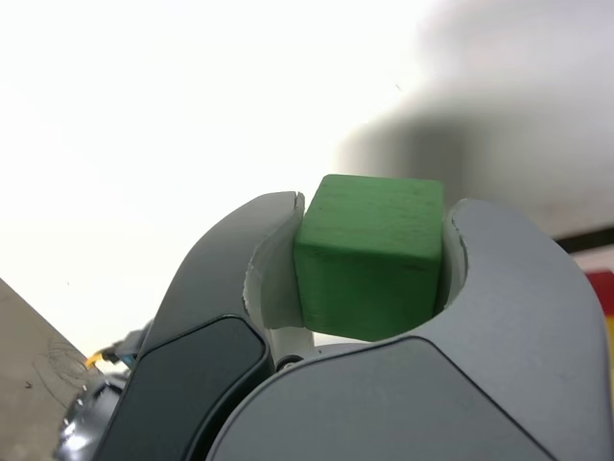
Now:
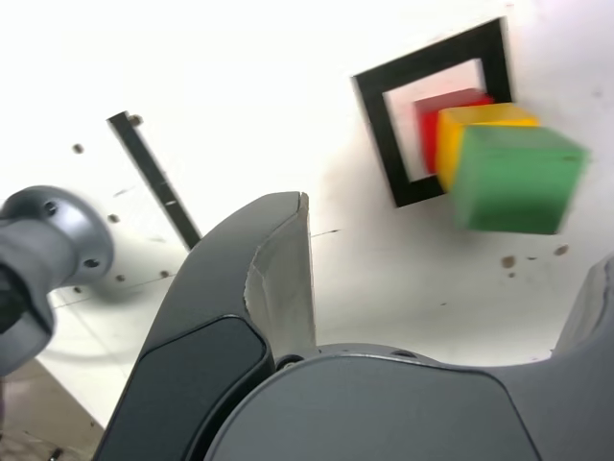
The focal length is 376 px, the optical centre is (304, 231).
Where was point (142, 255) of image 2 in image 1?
hidden
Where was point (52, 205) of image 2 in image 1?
hidden
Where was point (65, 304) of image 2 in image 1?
hidden
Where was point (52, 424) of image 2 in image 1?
hidden
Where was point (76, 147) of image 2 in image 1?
hidden
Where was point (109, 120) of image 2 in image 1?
hidden
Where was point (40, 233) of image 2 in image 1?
hidden
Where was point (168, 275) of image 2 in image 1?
hidden
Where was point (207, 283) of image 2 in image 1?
on the gripper
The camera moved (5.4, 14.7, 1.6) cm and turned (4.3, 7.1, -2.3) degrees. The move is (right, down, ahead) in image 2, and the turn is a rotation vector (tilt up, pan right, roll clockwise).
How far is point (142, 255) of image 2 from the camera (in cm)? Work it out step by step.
In image 1: hidden, so can't triangulate
Estimated depth: about 36.1 cm
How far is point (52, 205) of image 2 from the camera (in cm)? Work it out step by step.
In image 1: hidden, so can't triangulate
Estimated depth: about 32.8 cm
